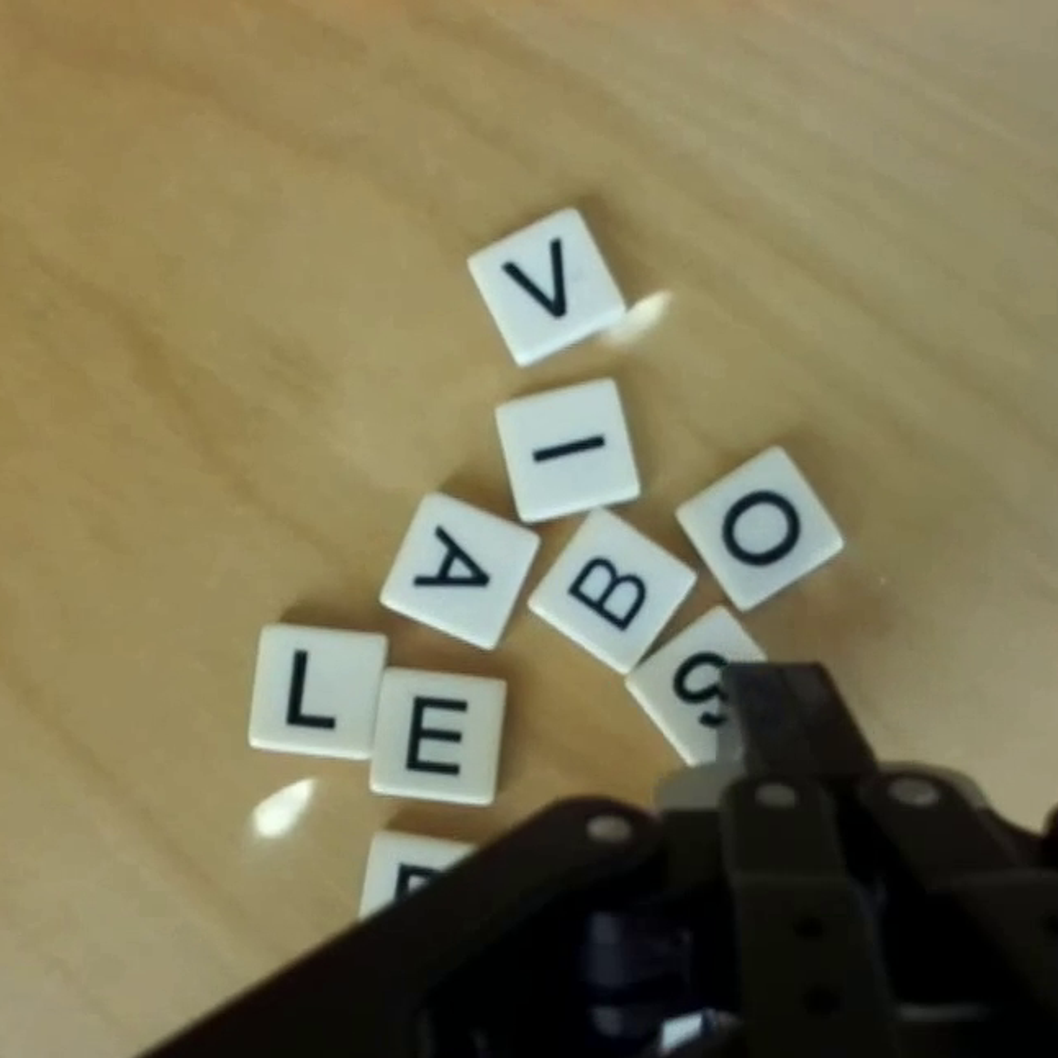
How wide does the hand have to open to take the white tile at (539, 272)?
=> about 19 mm
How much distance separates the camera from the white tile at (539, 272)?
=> about 180 mm
